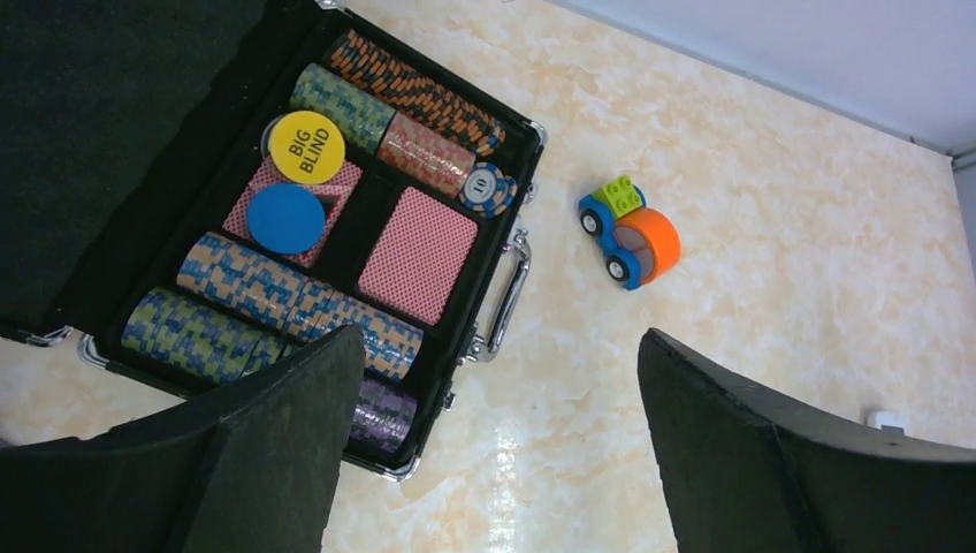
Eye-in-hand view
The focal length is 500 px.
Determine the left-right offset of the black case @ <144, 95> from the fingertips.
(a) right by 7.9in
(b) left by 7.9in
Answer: b
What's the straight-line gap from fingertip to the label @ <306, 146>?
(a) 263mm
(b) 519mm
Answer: a
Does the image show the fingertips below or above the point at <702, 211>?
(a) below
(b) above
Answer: a
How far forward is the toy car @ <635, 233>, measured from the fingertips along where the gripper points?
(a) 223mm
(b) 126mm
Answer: a
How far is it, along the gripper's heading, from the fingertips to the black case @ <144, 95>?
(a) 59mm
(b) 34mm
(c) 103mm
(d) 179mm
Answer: d
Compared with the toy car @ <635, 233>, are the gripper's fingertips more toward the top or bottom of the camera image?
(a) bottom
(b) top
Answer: a
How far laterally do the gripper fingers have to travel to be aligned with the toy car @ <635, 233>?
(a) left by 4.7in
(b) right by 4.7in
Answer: b
